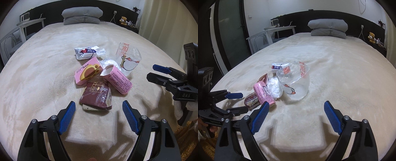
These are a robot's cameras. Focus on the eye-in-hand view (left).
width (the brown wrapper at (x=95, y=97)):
5.1 centimetres
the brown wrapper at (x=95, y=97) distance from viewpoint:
12.6 centimetres
